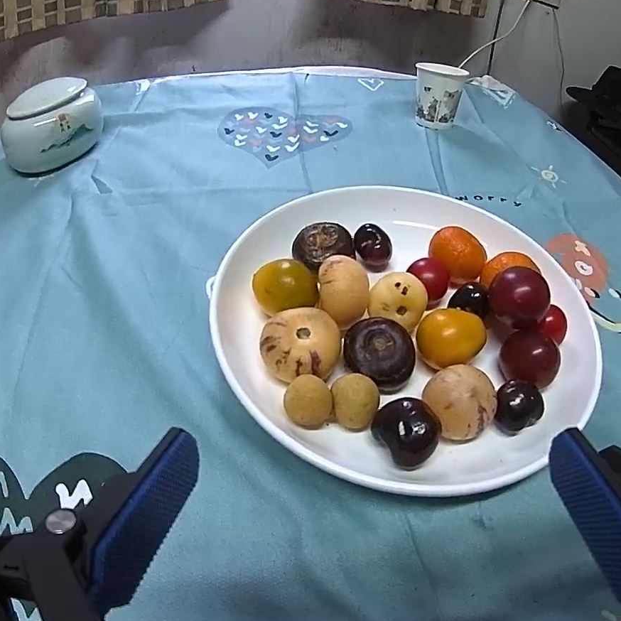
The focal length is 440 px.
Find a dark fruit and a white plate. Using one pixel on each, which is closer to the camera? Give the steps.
Dark fruit: at (378, 347), depth ≈ 24.6 cm
White plate: at (480, 465), depth ≈ 21.8 cm
Depths: 21.8 < 24.6
Closer to the camera: white plate
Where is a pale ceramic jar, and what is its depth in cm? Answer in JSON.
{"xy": [54, 122], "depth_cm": 35.2}
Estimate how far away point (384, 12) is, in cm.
98.5
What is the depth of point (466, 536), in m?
0.201
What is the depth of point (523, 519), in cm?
21.0
